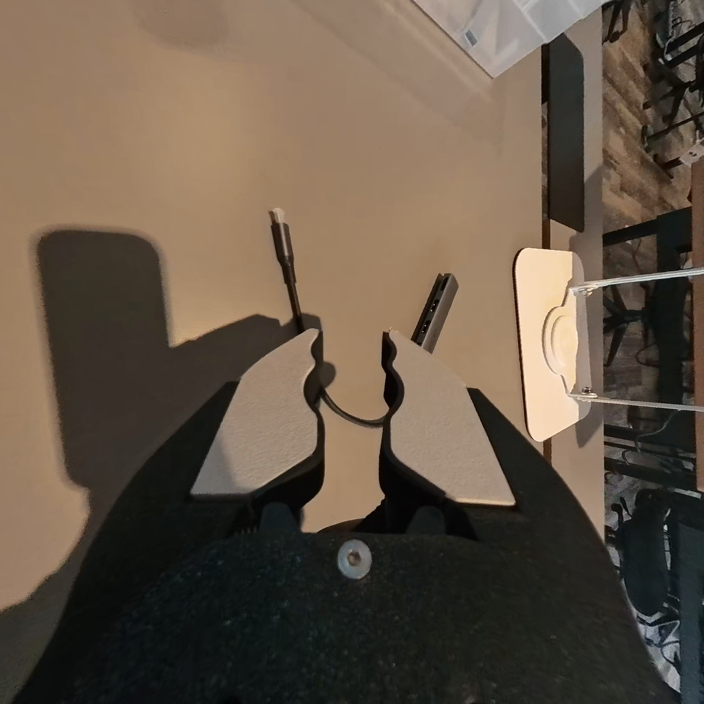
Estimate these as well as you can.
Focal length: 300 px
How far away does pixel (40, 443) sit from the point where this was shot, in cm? 13.4
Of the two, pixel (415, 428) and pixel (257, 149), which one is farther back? pixel (257, 149)
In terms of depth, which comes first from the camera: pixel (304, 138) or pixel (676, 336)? pixel (304, 138)
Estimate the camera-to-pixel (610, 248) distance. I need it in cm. 240.1
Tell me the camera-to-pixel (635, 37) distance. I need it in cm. 271.8
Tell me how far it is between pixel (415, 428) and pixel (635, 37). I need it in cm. 471.2
